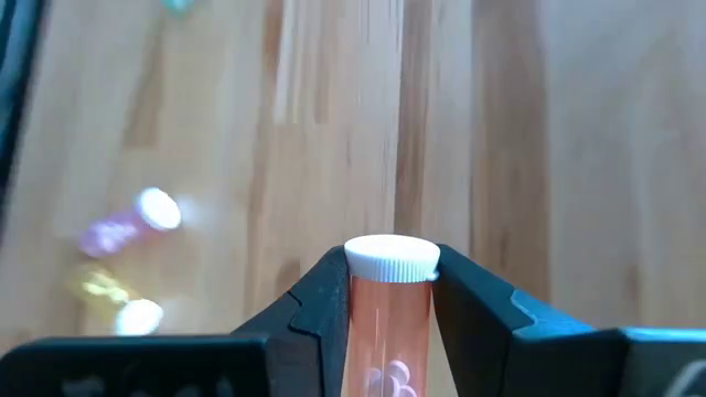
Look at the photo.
How much is the distance from the spot at pixel [562, 168] to the white cap at [393, 259] in centimeters? Digits only.
15.8
the depth at the red-orange bottle at [388, 330] in centimeters? Digits only.
9.0
Is the spot at pixel [562, 168] further back in the scene than the white cap at [393, 259]? True or false?
true
Depth estimate for the spot at pixel [164, 158], please. (in centimeters) Digits only.
25.8
Of the spot at pixel [489, 266] and the spot at pixel [110, 170], is the latter farther from the camera? True or false?
true
Tell me how far into the scene the spot at pixel [479, 161] sits, measured from the camera. (in centimeters) Digits only.
21.2
How far is the spot at pixel [295, 53] located from the red-orange bottle at [388, 330] in centimeters? Digits only.
21.5
Where along the depth axis is the spot at pixel [295, 53], counting from the camera in centimeters? Digits only.
24.9
